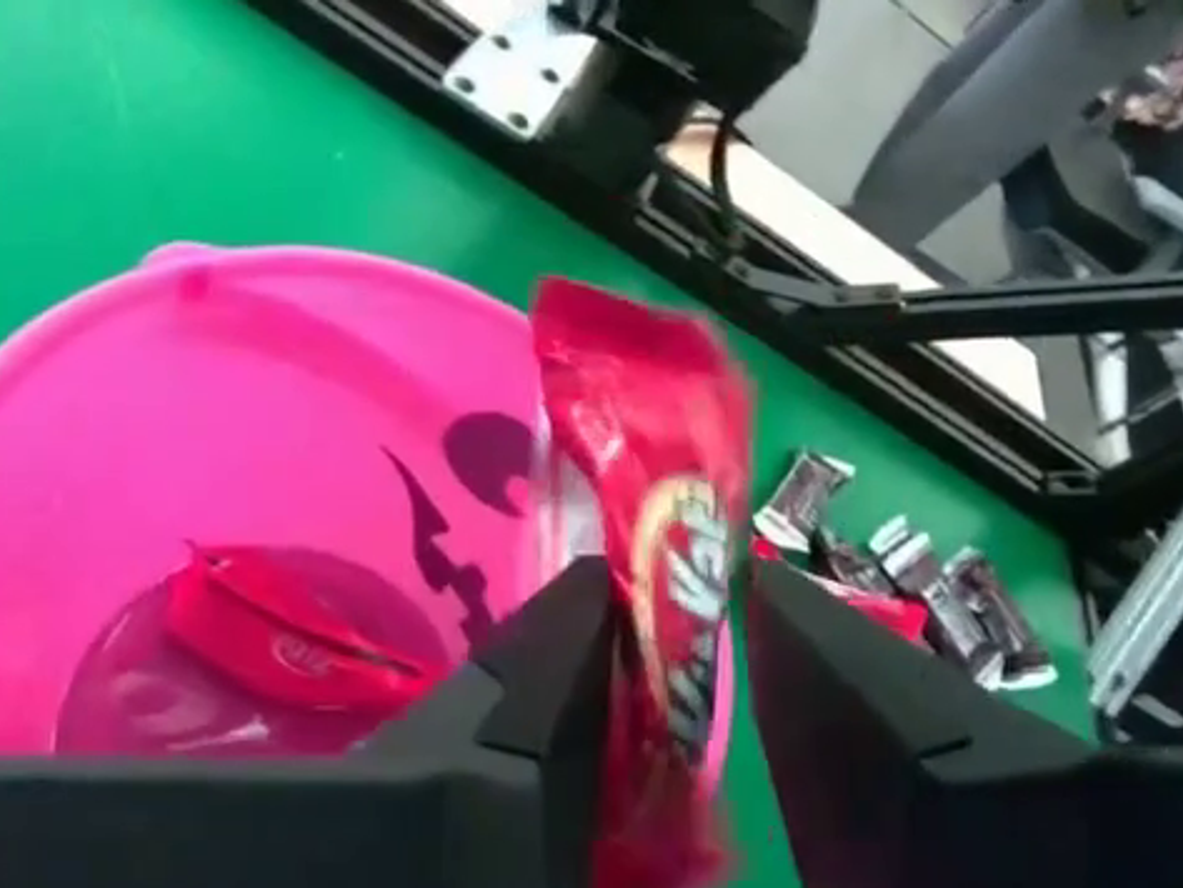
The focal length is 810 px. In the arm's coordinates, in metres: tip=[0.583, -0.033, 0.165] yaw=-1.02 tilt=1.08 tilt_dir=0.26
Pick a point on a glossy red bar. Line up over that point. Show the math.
Glossy red bar: at (646, 601)
Where the gripper would land: (687, 598)
Gap right in the picture ≈ -0.012 m
Gap up in the picture ≈ -0.009 m
Picture right, in the arm's axes = (cos(yaw), sin(yaw)) = (cos(-1.02), sin(-1.02)) = (0.523, -0.852)
Picture up, in the arm's axes = (-sin(yaw), cos(yaw)) = (0.852, 0.523)
Move = gap right * picture right + gap up * picture up = -0.012 * (0.523, -0.852) + (-0.009) * (0.852, 0.523) = (-0.014, 0.006) m
New position = tip + move = (0.583, -0.033) + (-0.014, 0.006) = (0.569, -0.027) m
Length of the move = sqrt((-0.014)^2 + 0.006^2) = 0.015 m
Lined up already (within 0.02 m)? 0.015 < 0.02, so yes
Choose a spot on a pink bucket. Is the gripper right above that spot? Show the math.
Pink bucket: at (183, 476)
Where the gripper would land: (687, 598)
Gap right in the picture ≈ -0.073 m
Gap up in the picture ≈ 0.063 m
Picture right, in the arm's axes = (cos(yaw), sin(yaw)) = (cos(-1.02), sin(-1.02)) = (0.523, -0.852)
Picture up, in the arm's axes = (-sin(yaw), cos(yaw)) = (0.852, 0.523)
Move = gap right * picture right + gap up * picture up = -0.073 * (0.523, -0.852) + 0.063 * (0.852, 0.523) = (0.015, 0.095) m
New position = tip + move = (0.583, -0.033) + (0.015, 0.095) = (0.598, 0.062) m
Length of the move = sqrt(0.015^2 + 0.095^2) = 0.096 m
Lined up (within 0.02 m)? 0.096 >= 0.02, so no
